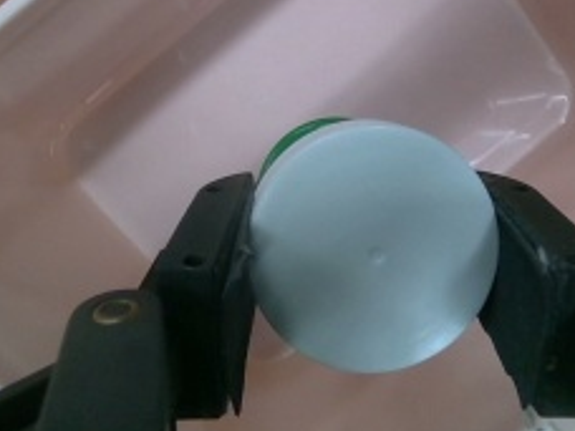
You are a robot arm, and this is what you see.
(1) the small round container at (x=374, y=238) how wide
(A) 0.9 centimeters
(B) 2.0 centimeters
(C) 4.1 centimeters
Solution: C
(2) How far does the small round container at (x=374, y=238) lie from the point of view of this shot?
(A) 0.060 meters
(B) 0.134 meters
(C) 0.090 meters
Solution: C
